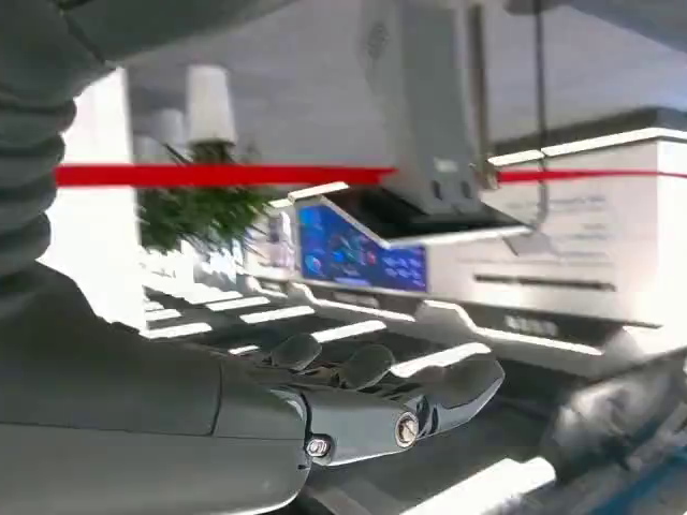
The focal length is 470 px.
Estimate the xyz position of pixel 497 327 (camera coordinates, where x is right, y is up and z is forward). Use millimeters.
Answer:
(2072, -945, 6164)

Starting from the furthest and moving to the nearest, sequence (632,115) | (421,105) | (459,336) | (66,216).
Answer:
(459,336), (632,115), (66,216), (421,105)

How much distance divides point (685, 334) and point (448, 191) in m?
5.056

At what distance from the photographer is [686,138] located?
468.8 cm

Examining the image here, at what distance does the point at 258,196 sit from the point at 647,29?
2422 mm

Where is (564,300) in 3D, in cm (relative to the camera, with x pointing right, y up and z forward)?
(257.7, -50.8, 532.3)

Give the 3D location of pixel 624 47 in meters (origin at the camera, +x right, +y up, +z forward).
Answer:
(1.748, 1.308, 2.820)

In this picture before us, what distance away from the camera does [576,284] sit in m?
5.191

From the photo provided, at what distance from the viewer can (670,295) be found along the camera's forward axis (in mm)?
4594

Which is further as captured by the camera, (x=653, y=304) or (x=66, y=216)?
(x=653, y=304)

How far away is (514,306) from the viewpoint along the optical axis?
590.6 centimetres

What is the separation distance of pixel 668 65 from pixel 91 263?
3.942 metres

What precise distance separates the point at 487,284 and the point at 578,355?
1.460 m

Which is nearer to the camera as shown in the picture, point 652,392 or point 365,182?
point 365,182

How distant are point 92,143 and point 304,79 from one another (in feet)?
4.413

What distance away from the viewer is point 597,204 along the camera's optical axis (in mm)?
4936

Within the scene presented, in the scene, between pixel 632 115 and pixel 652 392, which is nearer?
pixel 652 392

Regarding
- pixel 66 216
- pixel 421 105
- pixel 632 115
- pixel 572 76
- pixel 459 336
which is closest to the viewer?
pixel 421 105

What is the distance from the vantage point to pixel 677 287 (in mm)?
4701

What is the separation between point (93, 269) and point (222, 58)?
4.394 feet

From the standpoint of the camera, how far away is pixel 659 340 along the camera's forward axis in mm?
4600

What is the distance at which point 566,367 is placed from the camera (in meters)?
5.374

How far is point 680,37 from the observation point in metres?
2.645
